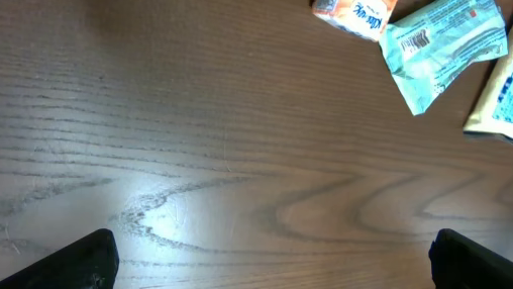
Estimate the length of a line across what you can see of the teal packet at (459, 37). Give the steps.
Actual size ≈ 10.5 cm
Edge pixels: (393, 76), (501, 13)
Size in the image = √((501 − 393)² + (76 − 13)²) = 125 px
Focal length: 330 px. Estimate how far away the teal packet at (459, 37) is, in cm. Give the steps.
Depth = focal length × actual size ÷ size in the image = 330 × 10.5 ÷ 125 = 27.7 cm
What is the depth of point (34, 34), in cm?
18.5
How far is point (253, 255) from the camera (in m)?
0.301
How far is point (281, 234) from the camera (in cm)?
30.6
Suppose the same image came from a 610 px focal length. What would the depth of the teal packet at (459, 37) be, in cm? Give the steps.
Depth = focal length × actual size ÷ size in the image = 610 × 10.5 ÷ 125 = 51.2 cm
